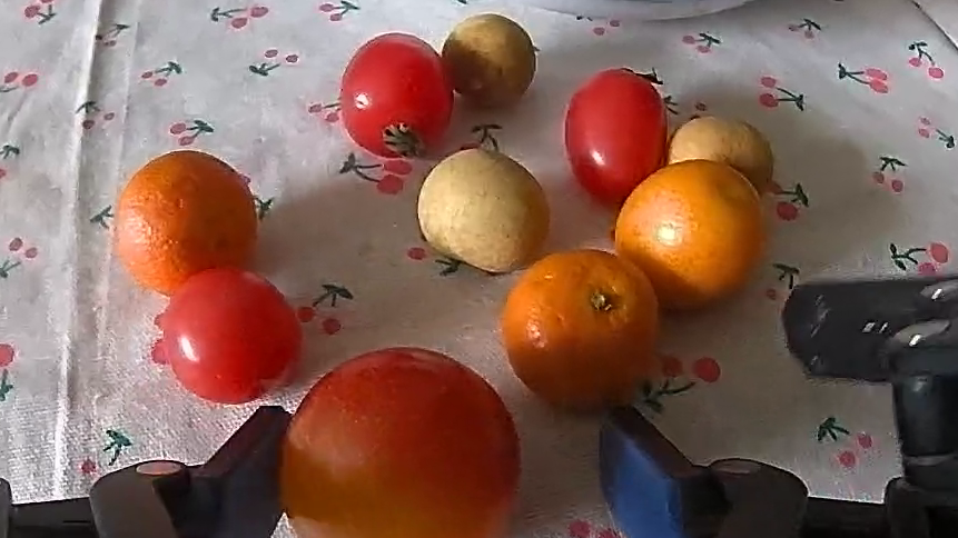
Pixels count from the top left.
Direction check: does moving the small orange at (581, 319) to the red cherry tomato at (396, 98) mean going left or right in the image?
left
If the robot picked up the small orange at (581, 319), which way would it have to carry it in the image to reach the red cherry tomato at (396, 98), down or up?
up
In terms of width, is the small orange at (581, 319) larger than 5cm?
nope
